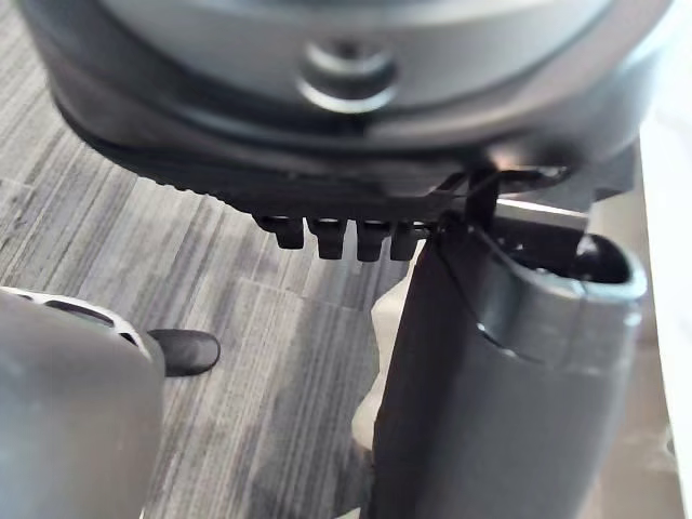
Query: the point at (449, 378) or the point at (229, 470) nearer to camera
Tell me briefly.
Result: the point at (449, 378)
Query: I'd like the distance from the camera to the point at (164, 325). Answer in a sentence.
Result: It's 521 millimeters away.
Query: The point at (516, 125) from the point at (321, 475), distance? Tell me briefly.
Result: 643 millimeters
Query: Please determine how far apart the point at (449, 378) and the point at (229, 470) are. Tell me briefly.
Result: 595 millimeters or so.
